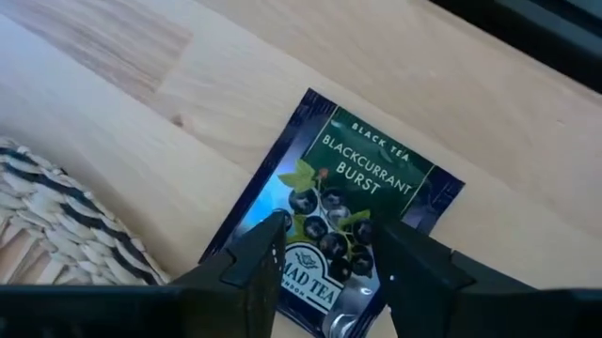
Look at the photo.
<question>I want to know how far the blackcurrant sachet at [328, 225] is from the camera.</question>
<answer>4.2 inches</answer>
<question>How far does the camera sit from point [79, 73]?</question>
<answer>4.5 inches</answer>
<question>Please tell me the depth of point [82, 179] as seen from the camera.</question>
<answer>4.4 inches</answer>
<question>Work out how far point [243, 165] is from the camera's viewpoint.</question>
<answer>4.3 inches</answer>
